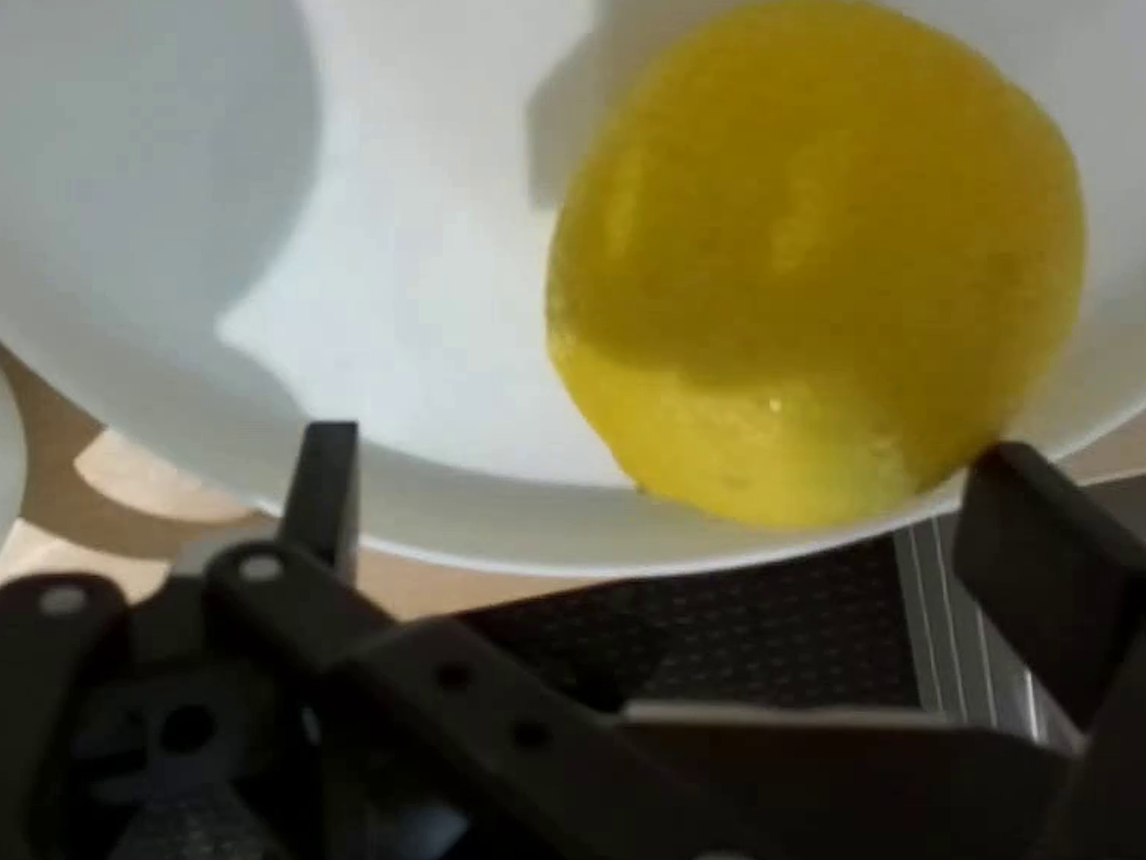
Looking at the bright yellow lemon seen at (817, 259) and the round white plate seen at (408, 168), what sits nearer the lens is the bright yellow lemon.
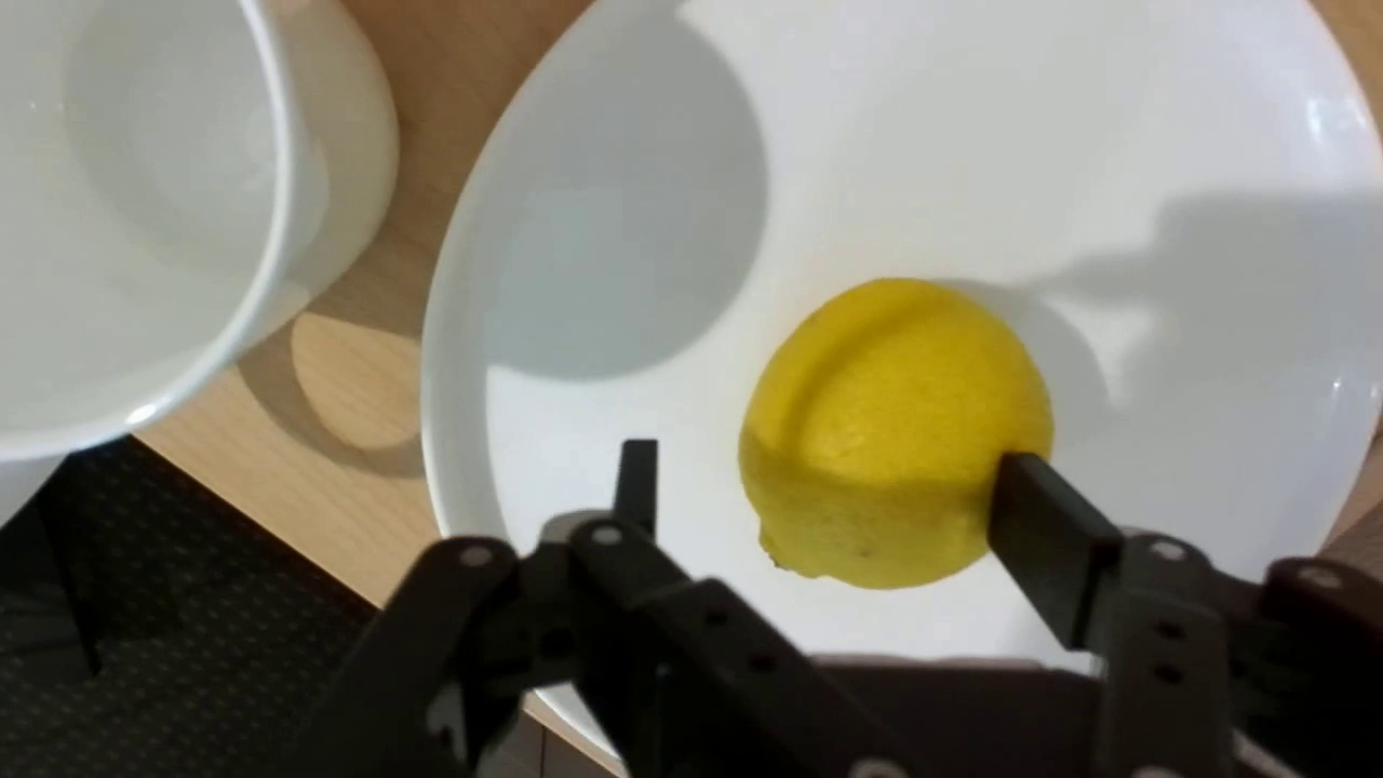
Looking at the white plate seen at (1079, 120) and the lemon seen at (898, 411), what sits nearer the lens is the lemon.
